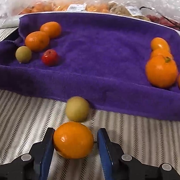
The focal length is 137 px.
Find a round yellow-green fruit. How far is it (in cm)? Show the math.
Location: (77, 109)
Edge pixels: (65, 107), (91, 111)
Apparent size = √((91 − 65)² + (111 − 107)²) = 26 px
Physical size ≈ 2.5 cm
Depth = focal length × physical size ÷ apparent size = 137 × 2.5 ÷ 26 = 13.2 cm
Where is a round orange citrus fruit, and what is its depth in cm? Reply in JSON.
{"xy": [74, 140], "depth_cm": 9.8}
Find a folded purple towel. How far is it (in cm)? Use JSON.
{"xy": [102, 52], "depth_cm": 20.9}
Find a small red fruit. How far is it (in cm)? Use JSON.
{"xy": [50, 57], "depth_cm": 18.3}
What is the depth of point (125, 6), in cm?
28.1
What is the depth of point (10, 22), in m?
0.319
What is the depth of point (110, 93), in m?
0.129
